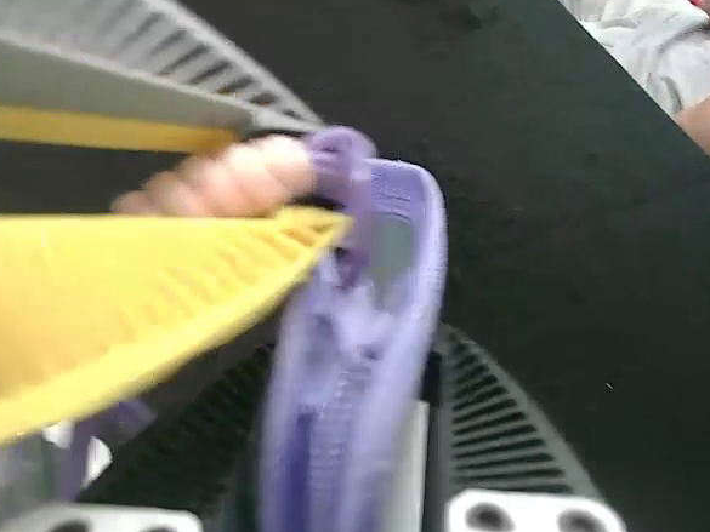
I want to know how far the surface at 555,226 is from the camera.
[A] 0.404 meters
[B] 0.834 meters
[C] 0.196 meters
A
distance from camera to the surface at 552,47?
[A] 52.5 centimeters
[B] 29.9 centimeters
A
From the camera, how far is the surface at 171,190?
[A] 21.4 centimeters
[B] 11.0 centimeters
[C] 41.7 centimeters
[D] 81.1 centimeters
B
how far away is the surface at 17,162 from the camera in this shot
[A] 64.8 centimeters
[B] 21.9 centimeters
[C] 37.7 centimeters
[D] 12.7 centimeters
C
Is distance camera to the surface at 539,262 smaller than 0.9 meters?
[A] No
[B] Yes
B
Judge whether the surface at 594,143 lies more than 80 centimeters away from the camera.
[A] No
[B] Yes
A
